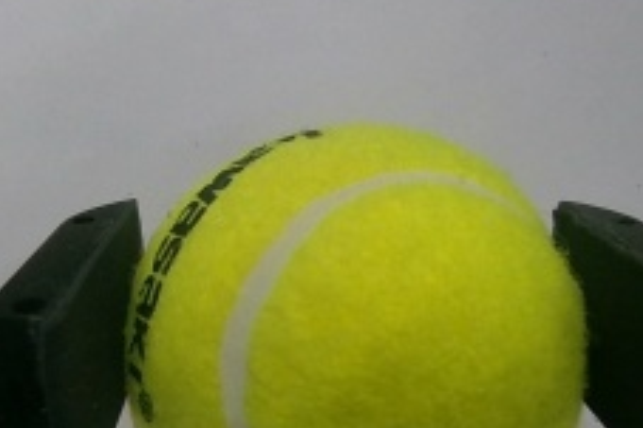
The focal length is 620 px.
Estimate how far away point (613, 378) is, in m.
0.090
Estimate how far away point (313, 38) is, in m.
0.210
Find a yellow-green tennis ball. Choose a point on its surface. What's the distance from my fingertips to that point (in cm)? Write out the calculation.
Where the fingertips would meet: pixel (333, 271), depth ≈ 10.8 cm
Yellow-green tennis ball: pixel (358, 321), depth ≈ 5.8 cm
Forward = object depth − fingertip depth = 5.8 − 10.8 = -5.0 cm
Right of the fingertips ≈ 0.0 cm
Down from the fingertips ≈ 0.7 cm
Total distance = √(forward² + right² + down²) = √((-5.0)² + 0.0² + 0.7²) = 5.0 cm
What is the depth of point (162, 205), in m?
0.183
